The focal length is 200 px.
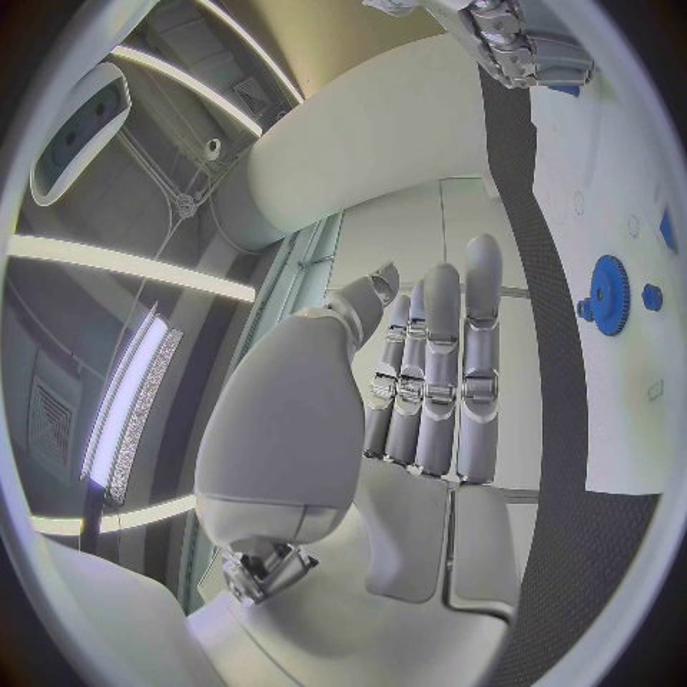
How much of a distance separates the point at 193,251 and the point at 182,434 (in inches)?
60.87

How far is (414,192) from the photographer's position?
62.55 inches

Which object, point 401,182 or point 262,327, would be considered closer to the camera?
point 401,182

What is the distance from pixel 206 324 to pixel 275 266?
2.883ft

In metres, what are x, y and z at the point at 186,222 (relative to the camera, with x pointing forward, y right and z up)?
(1.448, -1.628, 1.003)

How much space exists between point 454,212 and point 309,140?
1.174 m

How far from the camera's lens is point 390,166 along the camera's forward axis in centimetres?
101.5

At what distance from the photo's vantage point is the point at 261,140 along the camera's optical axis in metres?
1.175

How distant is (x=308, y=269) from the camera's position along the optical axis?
209.9cm

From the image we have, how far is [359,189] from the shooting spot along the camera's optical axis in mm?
1194

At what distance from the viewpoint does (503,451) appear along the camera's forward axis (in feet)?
2.621

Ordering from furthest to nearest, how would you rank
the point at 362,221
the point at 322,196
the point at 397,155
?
the point at 362,221 > the point at 322,196 > the point at 397,155

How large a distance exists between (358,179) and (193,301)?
5.718ft

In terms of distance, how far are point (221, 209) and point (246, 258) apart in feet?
1.686

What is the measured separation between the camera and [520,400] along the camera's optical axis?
822 millimetres

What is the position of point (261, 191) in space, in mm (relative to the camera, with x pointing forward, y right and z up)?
(1335, -705, 1020)

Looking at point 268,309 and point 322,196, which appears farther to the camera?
point 268,309

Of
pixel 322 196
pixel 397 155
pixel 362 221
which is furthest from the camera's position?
pixel 362 221

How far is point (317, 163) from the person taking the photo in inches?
43.61

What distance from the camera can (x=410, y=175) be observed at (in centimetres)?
102.5

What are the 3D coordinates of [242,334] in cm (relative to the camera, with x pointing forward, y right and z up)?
(171.6, -99.5, 8.7)

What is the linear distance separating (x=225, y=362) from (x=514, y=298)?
95.24 inches
